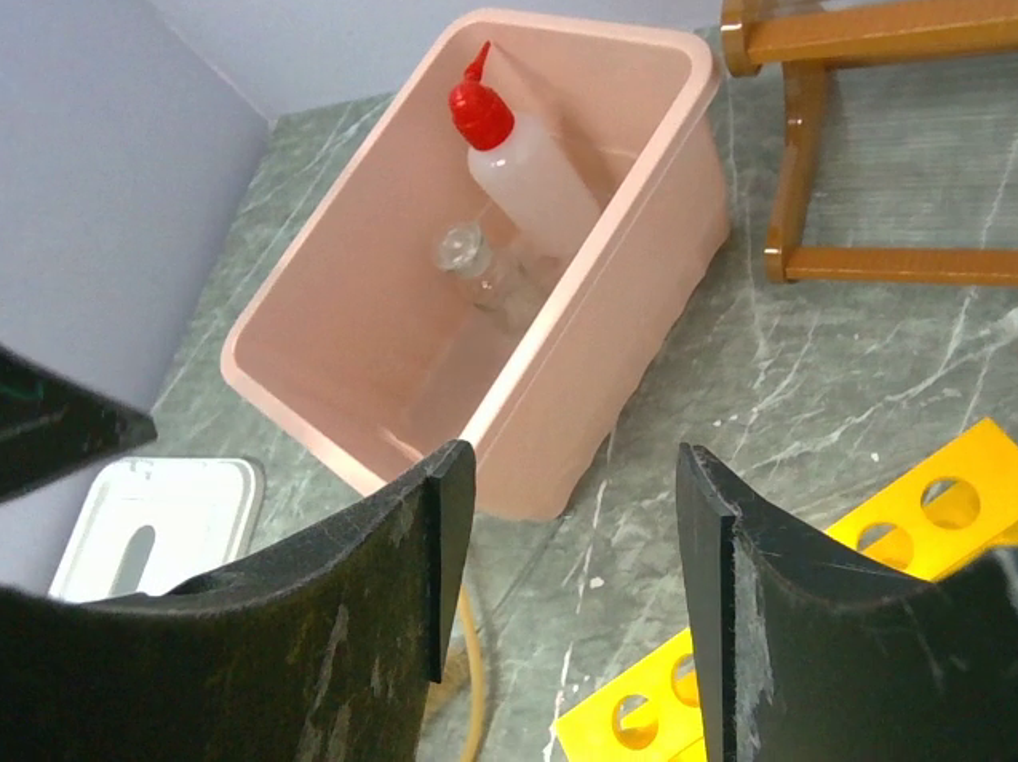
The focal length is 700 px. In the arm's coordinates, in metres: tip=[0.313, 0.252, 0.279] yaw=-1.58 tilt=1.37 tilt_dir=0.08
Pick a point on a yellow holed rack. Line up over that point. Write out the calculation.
Yellow holed rack: at (958, 507)
Where the gripper would land: (796, 623)
Offset right in the image ~ 0.084 m
Offset up in the image ~ 0.029 m
Image right, in the arm's axes = (cos(yaw), sin(yaw)) = (cos(-1.58), sin(-1.58)) = (-0.009, -1.000)
Image up, in the arm's axes = (-sin(yaw), cos(yaw)) = (1.000, -0.009)
Move = offset right * image right + offset up * image up = 0.084 * (-0.009, -1.000) + 0.029 * (1.000, -0.009) = (0.028, -0.084) m
Goal = tip + move = (0.313, 0.252) + (0.028, -0.084) = (0.341, 0.168) m
Distance to move = sqrt(0.028**2 + (-0.084)**2) = 0.089 m
Lined up already (within 0.02 m)? 0.089 >= 0.02, so no
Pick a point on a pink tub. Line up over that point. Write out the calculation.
Pink tub: at (365, 355)
Where the gripper would land: (796, 623)
Offset right in the image ~ -0.268 m
Offset up in the image ~ 0.187 m
Image right, in the arm's axes = (cos(yaw), sin(yaw)) = (cos(-1.58), sin(-1.58)) = (-0.009, -1.000)
Image up, in the arm's axes = (-sin(yaw), cos(yaw)) = (1.000, -0.009)
Move = offset right * image right + offset up * image up = -0.268 * (-0.009, -1.000) + 0.187 * (1.000, -0.009) = (0.189, 0.266) m
Goal = tip + move = (0.313, 0.252) + (0.189, 0.266) = (0.502, 0.518) m
Distance to move = sqrt(0.189**2 + 0.266**2) = 0.326 m
Lined up already (within 0.02 m)? 0.326 >= 0.02, so no
